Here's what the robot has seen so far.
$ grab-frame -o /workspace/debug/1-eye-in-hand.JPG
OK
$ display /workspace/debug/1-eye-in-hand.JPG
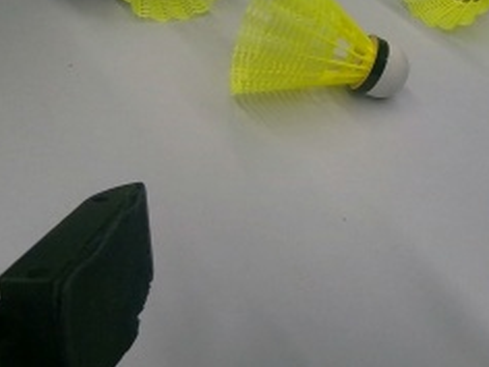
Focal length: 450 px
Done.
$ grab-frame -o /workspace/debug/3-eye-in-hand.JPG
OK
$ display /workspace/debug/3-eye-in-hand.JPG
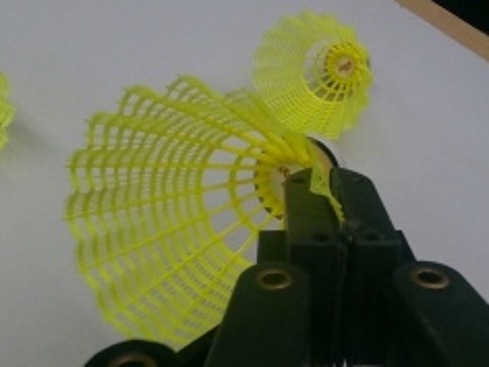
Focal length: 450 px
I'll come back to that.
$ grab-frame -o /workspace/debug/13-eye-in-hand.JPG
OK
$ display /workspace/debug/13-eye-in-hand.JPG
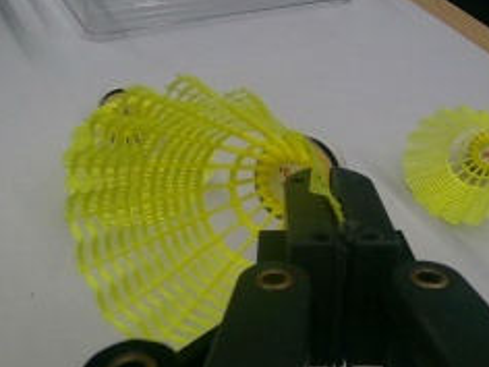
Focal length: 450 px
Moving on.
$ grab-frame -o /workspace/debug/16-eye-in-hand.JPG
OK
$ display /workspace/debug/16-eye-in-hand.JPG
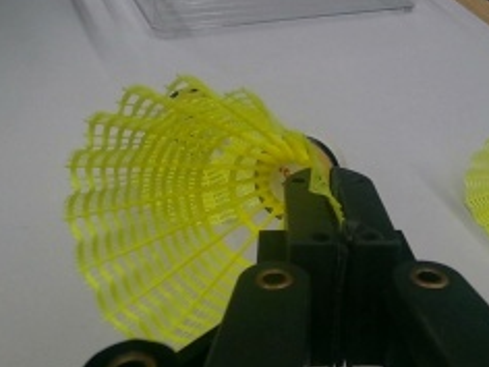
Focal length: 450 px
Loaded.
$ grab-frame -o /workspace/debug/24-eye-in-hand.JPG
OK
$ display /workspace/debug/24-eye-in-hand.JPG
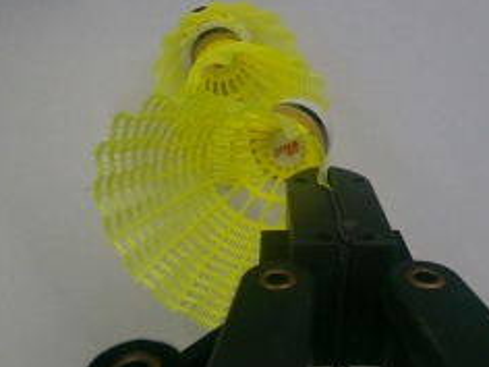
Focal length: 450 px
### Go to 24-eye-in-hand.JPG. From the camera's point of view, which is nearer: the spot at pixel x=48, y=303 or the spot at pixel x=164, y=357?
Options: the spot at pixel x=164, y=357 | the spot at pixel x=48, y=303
the spot at pixel x=164, y=357

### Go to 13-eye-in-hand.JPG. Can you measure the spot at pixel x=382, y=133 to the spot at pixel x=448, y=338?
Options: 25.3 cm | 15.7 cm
25.3 cm

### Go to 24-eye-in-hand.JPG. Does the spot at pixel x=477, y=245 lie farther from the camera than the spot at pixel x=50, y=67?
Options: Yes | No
No

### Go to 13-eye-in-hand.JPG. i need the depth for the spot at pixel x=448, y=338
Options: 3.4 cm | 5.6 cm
5.6 cm

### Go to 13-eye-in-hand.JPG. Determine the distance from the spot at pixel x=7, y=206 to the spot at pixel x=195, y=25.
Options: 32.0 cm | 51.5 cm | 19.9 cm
19.9 cm

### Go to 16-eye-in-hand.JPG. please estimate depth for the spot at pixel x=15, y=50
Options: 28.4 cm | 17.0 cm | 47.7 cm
28.4 cm

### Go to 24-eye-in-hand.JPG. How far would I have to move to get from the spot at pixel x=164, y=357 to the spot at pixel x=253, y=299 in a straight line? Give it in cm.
1.5 cm

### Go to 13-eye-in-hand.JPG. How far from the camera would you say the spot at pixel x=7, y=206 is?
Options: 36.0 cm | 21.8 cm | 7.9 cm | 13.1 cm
21.8 cm

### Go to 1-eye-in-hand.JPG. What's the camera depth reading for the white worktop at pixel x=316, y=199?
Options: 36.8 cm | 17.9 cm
17.9 cm

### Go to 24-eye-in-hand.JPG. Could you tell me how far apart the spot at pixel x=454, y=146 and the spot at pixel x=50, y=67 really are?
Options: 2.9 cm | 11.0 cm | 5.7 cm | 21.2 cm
21.2 cm

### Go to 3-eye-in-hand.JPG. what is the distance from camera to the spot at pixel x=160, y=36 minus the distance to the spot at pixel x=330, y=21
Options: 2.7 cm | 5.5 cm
5.5 cm

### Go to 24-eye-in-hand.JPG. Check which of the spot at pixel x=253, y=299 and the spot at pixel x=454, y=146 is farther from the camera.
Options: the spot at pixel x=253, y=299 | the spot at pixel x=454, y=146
the spot at pixel x=454, y=146

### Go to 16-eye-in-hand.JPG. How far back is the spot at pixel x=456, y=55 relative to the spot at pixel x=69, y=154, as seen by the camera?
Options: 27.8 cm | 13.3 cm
13.3 cm

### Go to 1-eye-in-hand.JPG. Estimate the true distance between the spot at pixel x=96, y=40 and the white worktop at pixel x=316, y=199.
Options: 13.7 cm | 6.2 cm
13.7 cm

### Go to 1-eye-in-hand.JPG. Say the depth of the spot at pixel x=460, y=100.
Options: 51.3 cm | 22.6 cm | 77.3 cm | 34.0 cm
22.6 cm

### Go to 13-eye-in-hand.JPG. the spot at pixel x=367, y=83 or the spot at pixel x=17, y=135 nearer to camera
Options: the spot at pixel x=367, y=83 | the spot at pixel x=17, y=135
the spot at pixel x=17, y=135

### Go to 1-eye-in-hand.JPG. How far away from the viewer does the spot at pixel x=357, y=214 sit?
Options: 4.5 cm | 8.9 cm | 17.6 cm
17.6 cm

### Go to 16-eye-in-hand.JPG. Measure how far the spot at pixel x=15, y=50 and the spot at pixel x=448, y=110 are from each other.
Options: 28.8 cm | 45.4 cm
28.8 cm

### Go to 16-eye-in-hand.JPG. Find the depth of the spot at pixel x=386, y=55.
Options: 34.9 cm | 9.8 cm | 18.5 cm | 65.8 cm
34.9 cm

